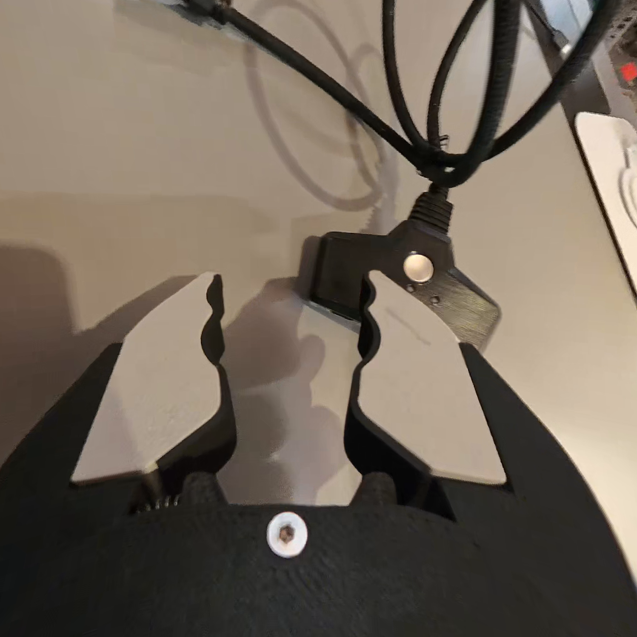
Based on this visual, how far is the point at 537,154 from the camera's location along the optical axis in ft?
1.091

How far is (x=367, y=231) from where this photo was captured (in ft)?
0.698

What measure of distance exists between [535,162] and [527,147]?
0.66 inches

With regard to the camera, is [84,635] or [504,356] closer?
[84,635]

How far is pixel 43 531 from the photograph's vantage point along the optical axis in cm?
5.3

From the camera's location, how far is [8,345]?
0.118m

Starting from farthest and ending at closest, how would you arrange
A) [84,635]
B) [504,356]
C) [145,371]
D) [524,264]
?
[524,264], [504,356], [145,371], [84,635]

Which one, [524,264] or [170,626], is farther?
[524,264]

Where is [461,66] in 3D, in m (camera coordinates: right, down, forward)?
(0.124, -0.223, 0.296)

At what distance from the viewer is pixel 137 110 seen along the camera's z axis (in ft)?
0.499

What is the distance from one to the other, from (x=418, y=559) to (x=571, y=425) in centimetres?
29.5

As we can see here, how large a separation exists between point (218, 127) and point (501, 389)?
0.576 ft

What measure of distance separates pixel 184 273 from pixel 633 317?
1.421 feet

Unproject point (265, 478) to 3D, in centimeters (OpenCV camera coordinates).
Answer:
(-2.5, 7.1, 15.8)

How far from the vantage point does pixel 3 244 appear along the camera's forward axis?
4.73 inches

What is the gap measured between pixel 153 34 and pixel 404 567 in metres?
0.233

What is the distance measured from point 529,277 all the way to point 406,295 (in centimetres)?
22.7

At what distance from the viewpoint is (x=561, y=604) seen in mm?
51

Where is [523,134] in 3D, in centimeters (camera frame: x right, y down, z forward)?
(9.1, -8.3, 15.5)

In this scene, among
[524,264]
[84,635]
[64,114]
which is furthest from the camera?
[524,264]

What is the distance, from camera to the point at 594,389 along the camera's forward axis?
12.12 inches

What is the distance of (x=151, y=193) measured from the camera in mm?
150

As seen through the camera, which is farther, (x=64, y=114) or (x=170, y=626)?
(x=64, y=114)
